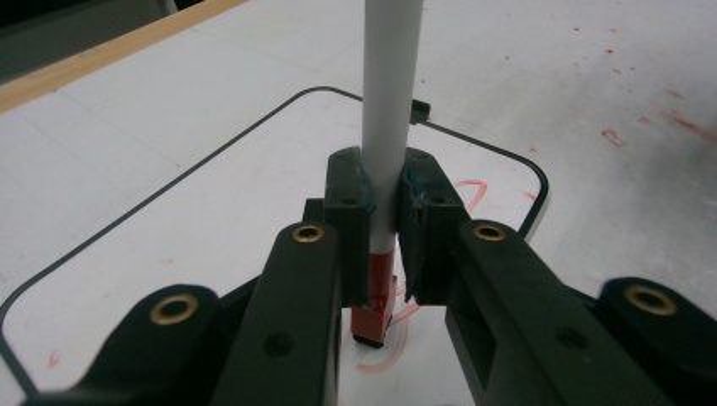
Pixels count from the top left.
Looking at this photo, what's the depth of the spot at pixel <355, 388> (cm)? Answer in a sentence.
The distance from the camera to the spot at pixel <355, 388> is 12.1 cm.
At what distance from the camera does the spot at pixel <665, 71> appear (cm)? Answer in a sentence.
The distance from the camera to the spot at pixel <665, 71> comes out to 24.4 cm.
In this picture, how far from the camera is the spot at pixel <61, 325> (cm)? Answer in a sentence.
From where the picture was taken, the spot at pixel <61, 325> is about 14.2 cm away.
Pick the nearer of the spot at pixel <350, 142> and the spot at pixel <54, 293>. Answer in a sentence.
Between the spot at pixel <350, 142> and the spot at pixel <54, 293>, the lens is nearest to the spot at pixel <54, 293>.
Check whether the spot at pixel <393, 17> lies at a greater depth than the spot at pixel <562, 110>. (Y/N)
N
